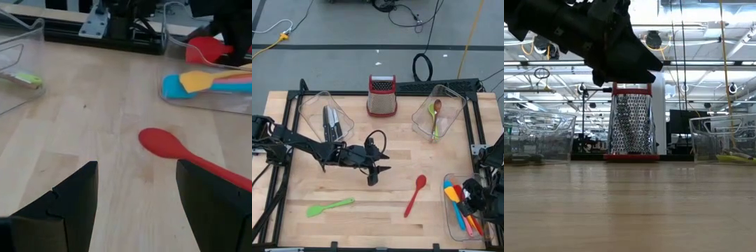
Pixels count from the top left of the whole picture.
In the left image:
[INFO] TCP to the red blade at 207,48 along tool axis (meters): 0.284
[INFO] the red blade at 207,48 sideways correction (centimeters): right: 13.6
